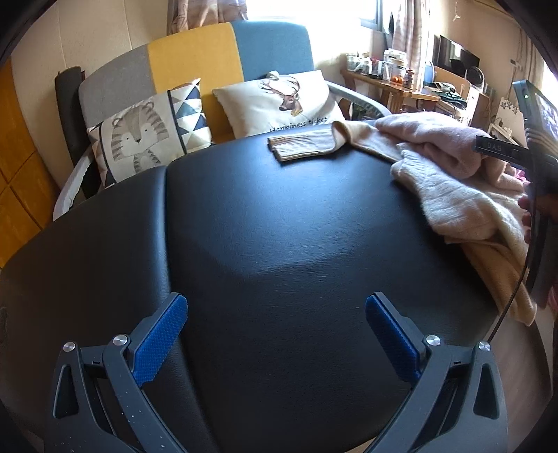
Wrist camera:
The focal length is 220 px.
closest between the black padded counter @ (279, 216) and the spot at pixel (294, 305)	The spot at pixel (294, 305)
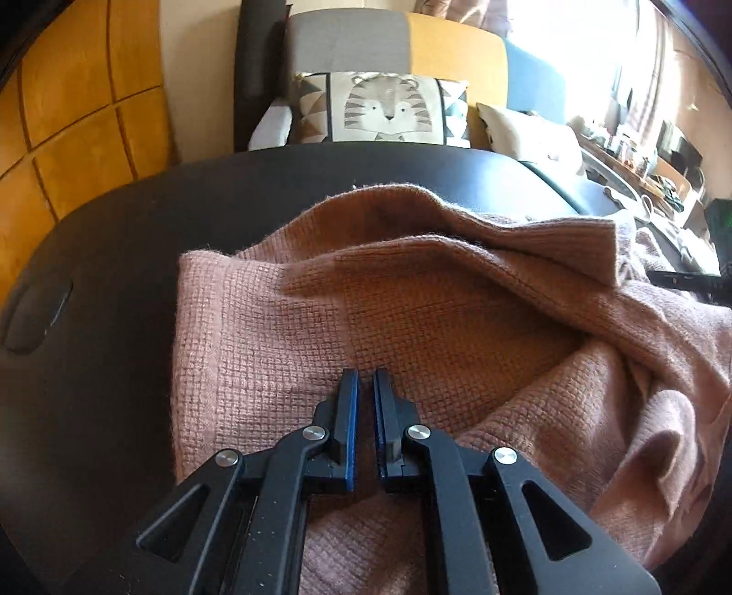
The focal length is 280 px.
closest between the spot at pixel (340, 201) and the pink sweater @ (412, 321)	The pink sweater @ (412, 321)
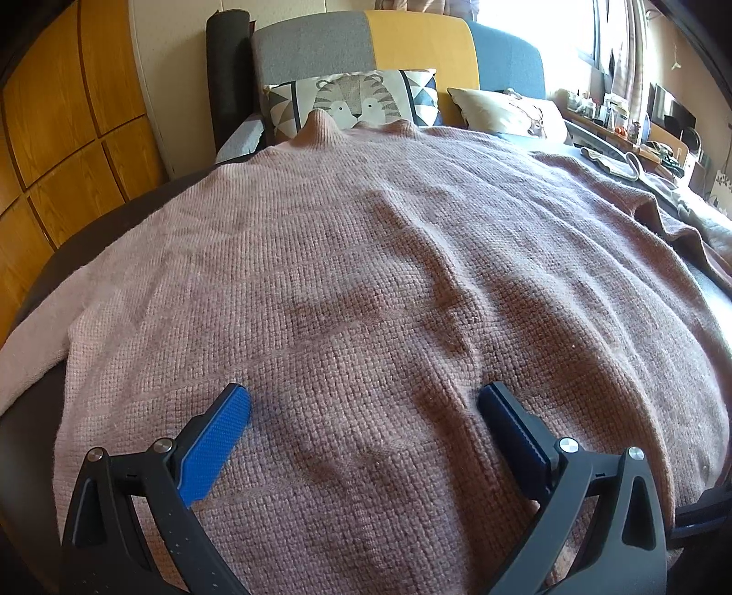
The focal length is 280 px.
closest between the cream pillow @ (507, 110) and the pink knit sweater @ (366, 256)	The pink knit sweater
